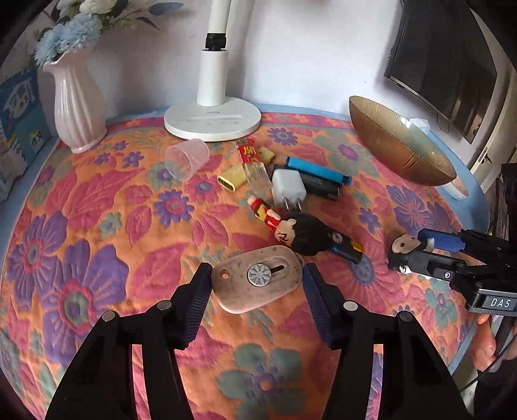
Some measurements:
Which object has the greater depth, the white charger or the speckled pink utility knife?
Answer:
the white charger
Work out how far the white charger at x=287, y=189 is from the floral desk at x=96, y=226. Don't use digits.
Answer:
seven inches
